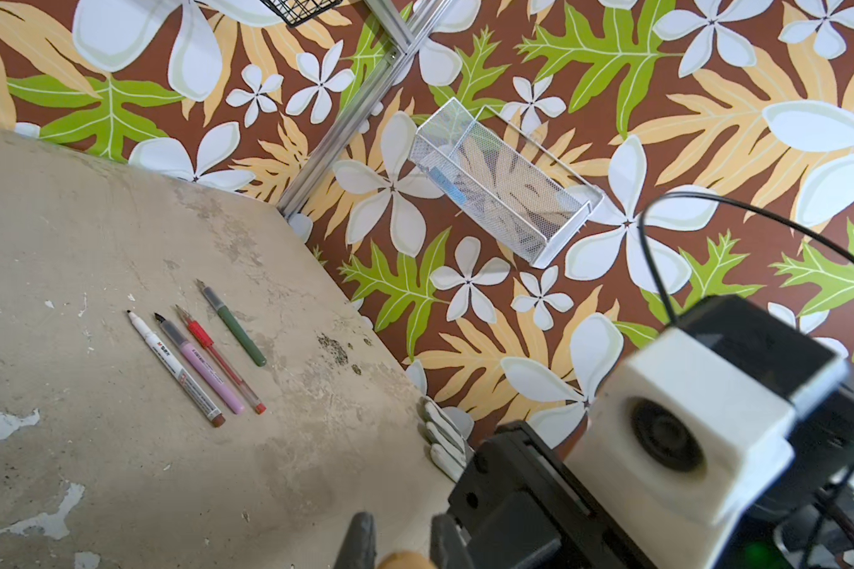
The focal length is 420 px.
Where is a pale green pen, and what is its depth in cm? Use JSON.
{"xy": [210, 295], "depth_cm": 48.6}
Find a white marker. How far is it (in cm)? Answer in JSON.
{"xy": [156, 345], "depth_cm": 37.9}
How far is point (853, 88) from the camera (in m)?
0.55
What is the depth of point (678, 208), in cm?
63.6
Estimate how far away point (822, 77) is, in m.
0.57
